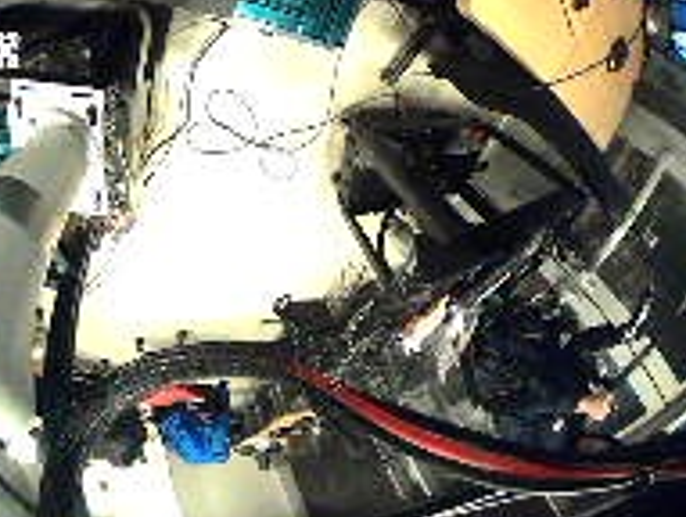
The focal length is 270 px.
Between pixel (526, 26) and pixel (339, 44), the nearer to the camera turns out to be pixel (339, 44).
From where the picture was taken, pixel (217, 152) is about 1007 millimetres away.
Pixel (123, 314) is at a depth of 1658 millimetres.
Measured point to point, pixel (199, 314) and pixel (184, 224) are 948 millimetres apart.
distance from pixel (156, 152) to pixel (123, 314) is roughly 1407 millimetres
Pixel (184, 224) is at a depth of 1263 millimetres.
The vector from pixel (339, 44) to pixel (526, 26) has a length of 316 millimetres.
Pixel (156, 152) lies at roughly 901 millimetres from the camera.
